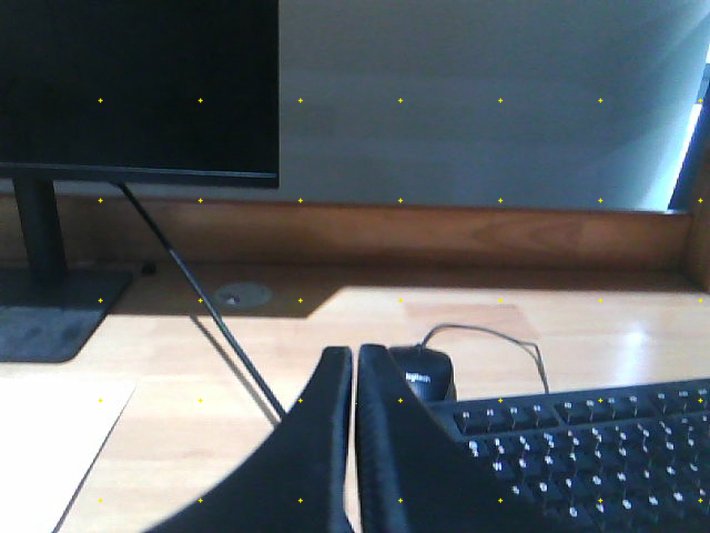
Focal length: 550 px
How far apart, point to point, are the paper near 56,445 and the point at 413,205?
~0.462 m.
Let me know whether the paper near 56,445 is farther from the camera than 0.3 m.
Yep.
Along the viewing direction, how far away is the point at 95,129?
~0.467 m.
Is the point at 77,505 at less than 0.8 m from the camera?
Yep.
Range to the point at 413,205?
~0.699 m.
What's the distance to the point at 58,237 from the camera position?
~0.611 m.
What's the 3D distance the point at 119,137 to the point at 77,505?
~0.285 m.
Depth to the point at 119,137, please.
~0.470 m.
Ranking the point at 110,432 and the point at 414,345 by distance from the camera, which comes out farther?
The point at 414,345.
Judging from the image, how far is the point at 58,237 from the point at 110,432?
~0.285 m.
